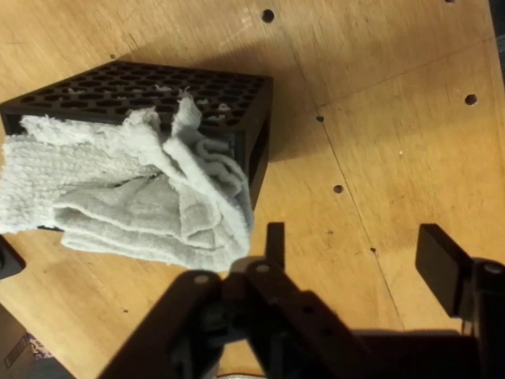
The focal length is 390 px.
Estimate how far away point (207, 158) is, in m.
0.190
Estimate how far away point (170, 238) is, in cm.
22.0
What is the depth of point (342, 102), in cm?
32.2
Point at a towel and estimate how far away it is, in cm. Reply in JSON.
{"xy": [139, 190], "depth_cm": 23.3}
